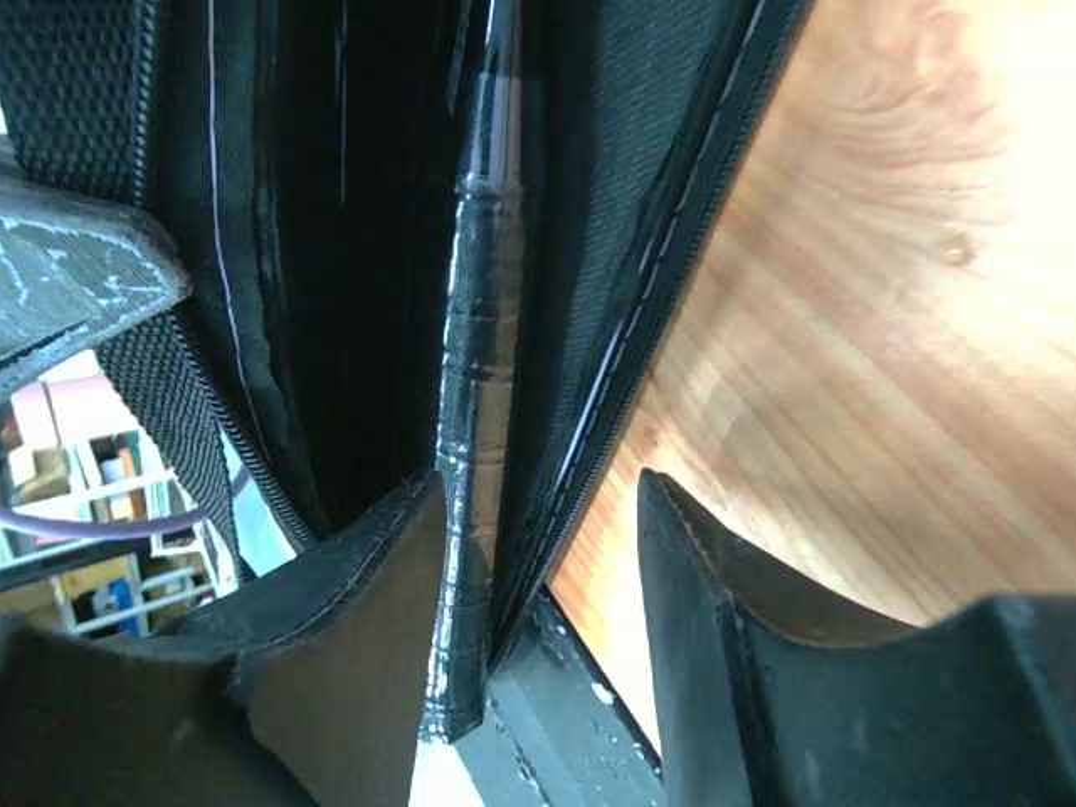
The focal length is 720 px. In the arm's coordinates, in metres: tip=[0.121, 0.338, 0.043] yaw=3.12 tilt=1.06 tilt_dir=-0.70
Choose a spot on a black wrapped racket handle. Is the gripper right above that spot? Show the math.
Black wrapped racket handle: at (479, 370)
Where the gripper would land: (613, 457)
Error right in the image ~ -0.010 m
Error up in the image ~ 0.024 m
Image right, in the arm's axes = (cos(yaw), sin(yaw)) = (cos(3.12), sin(3.12)) = (-1.000, 0.022)
Image up, in the arm's axes = (-sin(yaw), cos(yaw)) = (-0.022, -1.000)
Move = error right * image right + error up * image up = -0.010 * (-1.000, 0.022) + 0.024 * (-0.022, -1.000) = (0.009, -0.024) m
Target = tip + move = (0.121, 0.338) + (0.009, -0.024) = (0.130, 0.314) m
Distance to move = sqrt(0.009**2 + (-0.024)**2) = 0.026 m
Lined up (within 0.02 m)? 0.026 >= 0.02, so no
